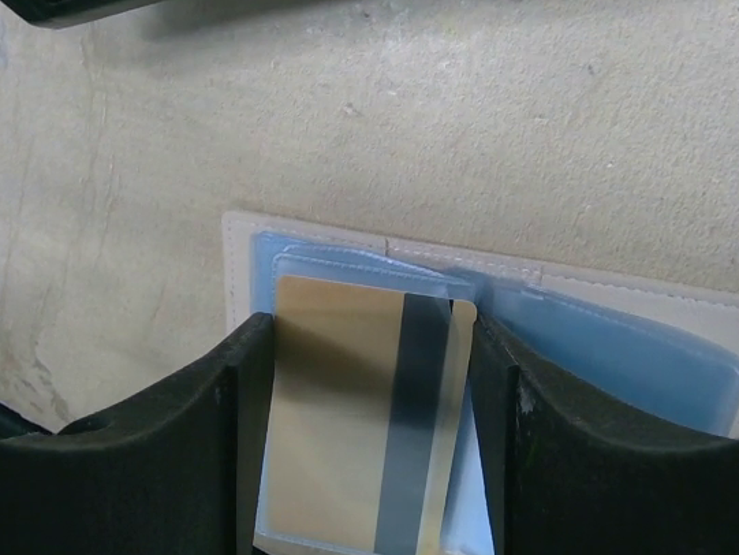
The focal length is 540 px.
| real distance the spot at 704,23 to the spot at 424,10 (cm) | 6.3 |
| the spot at 674,36 z-depth (cm) | 11.3 |
| depth difference (the spot at 313,269 farther than the spot at 144,494) (cm) | 8.5 |
| nearest to cam (the spot at 555,59|the spot at 283,226) | spot at 555,59 |
| distance from the spot at 144,494 to the spot at 674,36 (cm) | 13.1 |
| the spot at 424,10 range from camera (cm) | 13.3 |
| line length the spot at 283,226 to the spot at 313,269 (cm) | 2.9 |
| the spot at 704,23 z-depth (cm) | 11.0 |
